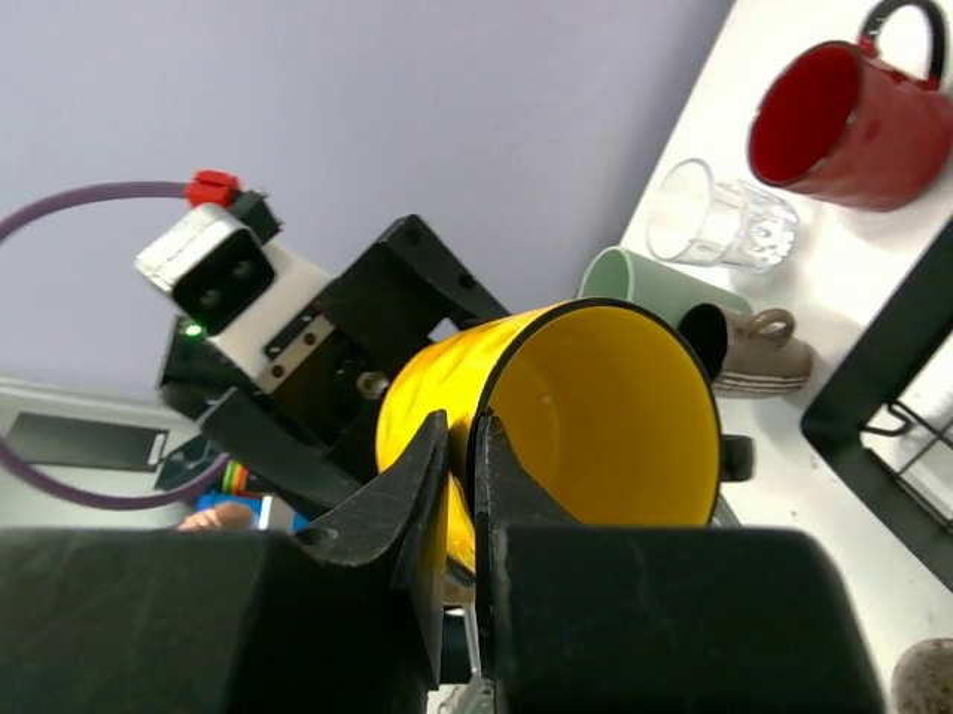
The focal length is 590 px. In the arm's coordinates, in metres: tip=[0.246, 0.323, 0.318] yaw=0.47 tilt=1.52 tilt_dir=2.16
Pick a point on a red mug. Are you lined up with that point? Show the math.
Red mug: pixel (852, 133)
Spot straight below the gripper: (712, 465)
Gap right in the picture: about 0.004 m
Gap up in the picture: about 0.221 m
Picture right, in the arm's axes = (cos(yaw), sin(yaw)) = (cos(0.47), sin(0.47)) = (0.892, 0.453)
Picture up, in the arm's axes = (-sin(yaw), cos(yaw)) = (-0.453, 0.892)
Move = gap right * picture right + gap up * picture up = 0.004 * (0.892, 0.453) + 0.221 * (-0.453, 0.892) = (-0.097, 0.199) m
Target = tip + move = (0.246, 0.323) + (-0.097, 0.199) = (0.149, 0.522) m
Distance to move = sqrt((-0.097)^2 + 0.199^2) = 0.221 m
Lined up (within 0.02 m)? 0.221 >= 0.02, so no
